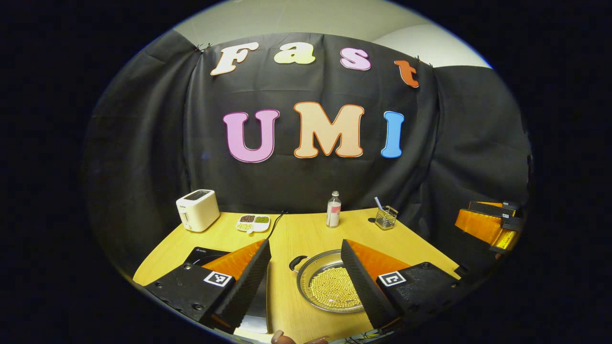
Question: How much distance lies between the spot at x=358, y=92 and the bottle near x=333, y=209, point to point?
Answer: Between the spot at x=358, y=92 and the bottle near x=333, y=209, the distance is 68.2 cm.

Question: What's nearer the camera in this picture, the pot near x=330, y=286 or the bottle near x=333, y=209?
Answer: The nearer to the camera, of the pot near x=330, y=286 and the bottle near x=333, y=209, is the pot.

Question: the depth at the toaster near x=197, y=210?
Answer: From where the picture was taken, the toaster near x=197, y=210 is about 51.6 cm away.

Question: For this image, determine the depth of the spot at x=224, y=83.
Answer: The spot at x=224, y=83 has a depth from the camera of 61.6 cm.

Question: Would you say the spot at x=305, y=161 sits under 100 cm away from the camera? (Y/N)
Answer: Y.

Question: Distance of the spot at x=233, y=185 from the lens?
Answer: The spot at x=233, y=185 lies at roughly 76.7 cm from the camera.

